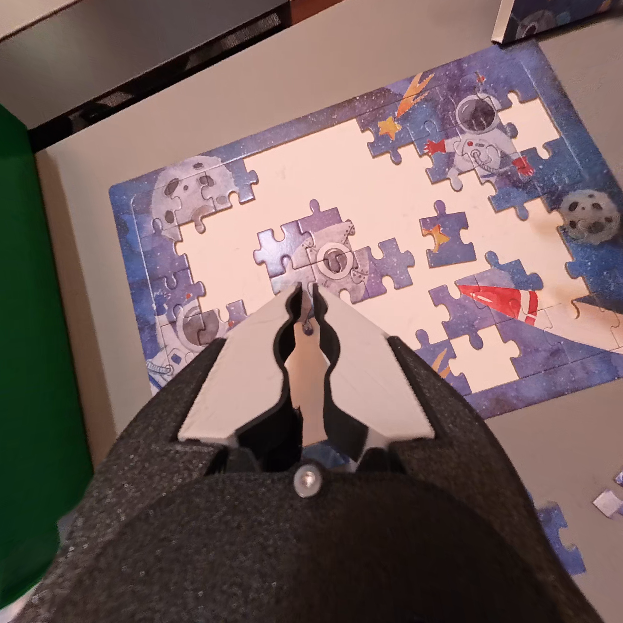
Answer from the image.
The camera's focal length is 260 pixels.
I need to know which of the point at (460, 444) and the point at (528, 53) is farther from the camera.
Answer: the point at (528, 53)
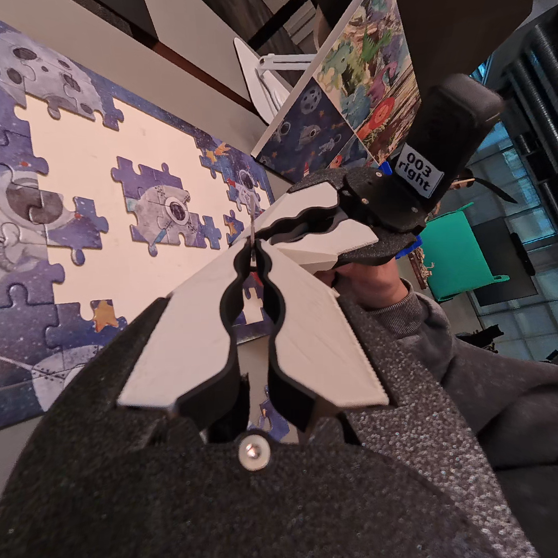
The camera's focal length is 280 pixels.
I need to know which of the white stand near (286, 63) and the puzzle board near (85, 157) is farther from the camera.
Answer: the white stand
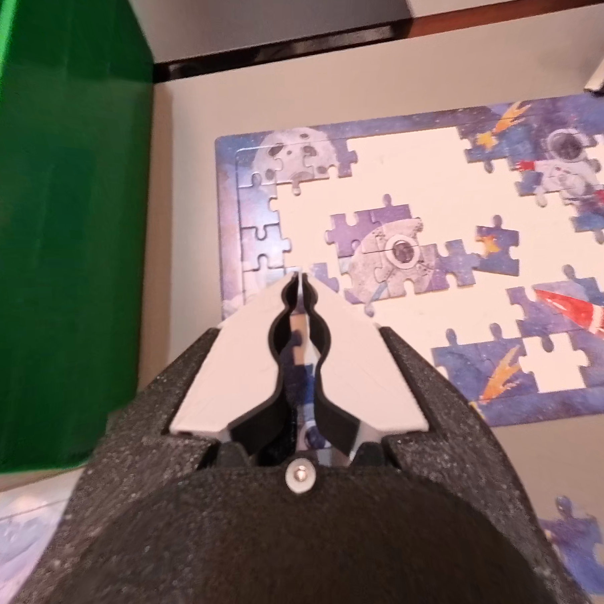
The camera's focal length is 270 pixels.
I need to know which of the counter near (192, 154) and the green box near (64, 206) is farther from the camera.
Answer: the counter
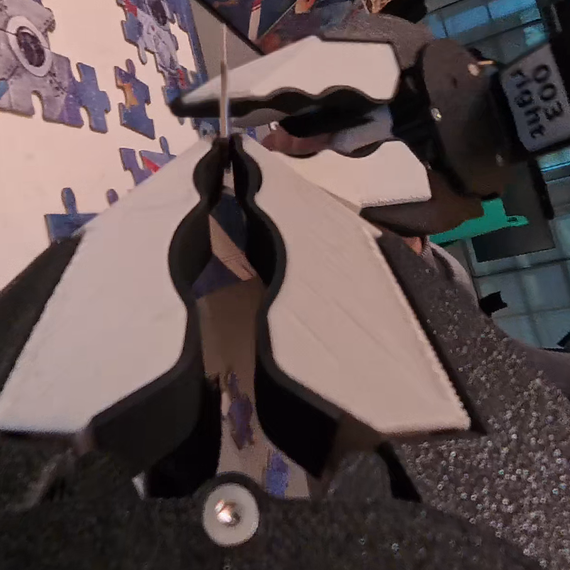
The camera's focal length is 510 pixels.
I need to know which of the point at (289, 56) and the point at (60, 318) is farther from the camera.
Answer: the point at (289, 56)
